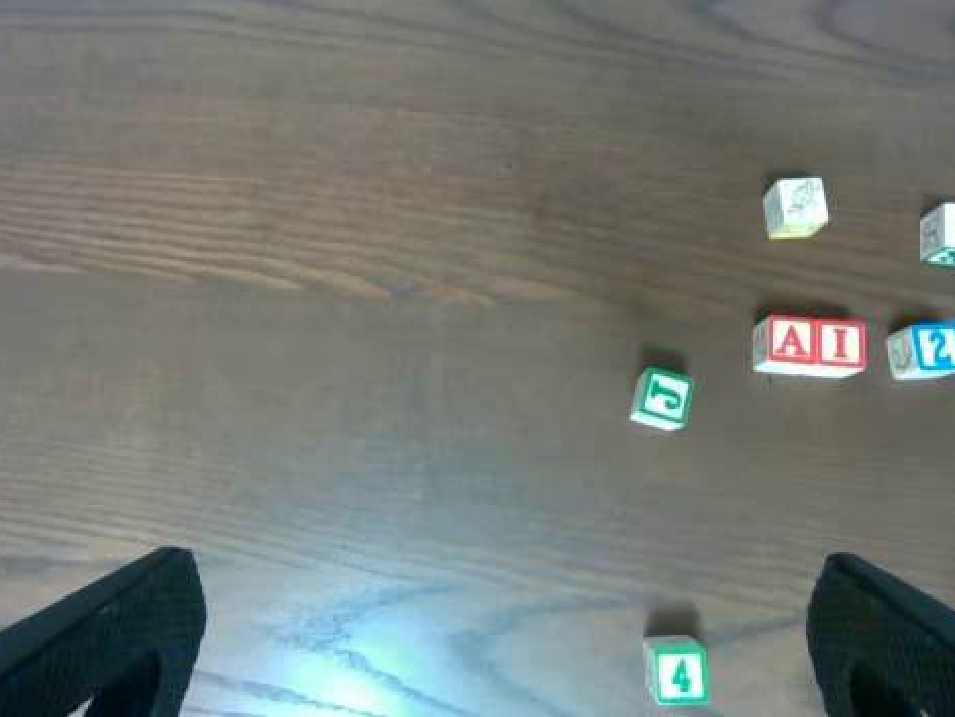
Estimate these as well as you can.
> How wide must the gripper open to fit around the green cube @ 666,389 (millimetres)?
Probably around 33 mm.
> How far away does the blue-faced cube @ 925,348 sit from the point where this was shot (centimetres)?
Roughly 40.6 cm from the viewpoint.
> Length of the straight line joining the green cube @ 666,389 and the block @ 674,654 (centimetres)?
Around 15.1 cm, point to point.
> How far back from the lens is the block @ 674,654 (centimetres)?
Approximately 37.1 cm.
